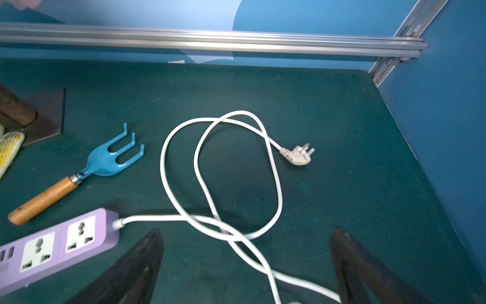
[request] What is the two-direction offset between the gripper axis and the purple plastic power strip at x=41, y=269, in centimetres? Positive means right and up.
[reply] (-26.1, -14.8)
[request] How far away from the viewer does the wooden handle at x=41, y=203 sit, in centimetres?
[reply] 27.0
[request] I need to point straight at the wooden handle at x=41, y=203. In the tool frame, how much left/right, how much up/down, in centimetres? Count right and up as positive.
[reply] (-32.1, -11.4)
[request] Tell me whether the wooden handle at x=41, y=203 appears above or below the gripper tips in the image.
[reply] above
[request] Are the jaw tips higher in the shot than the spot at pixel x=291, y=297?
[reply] yes
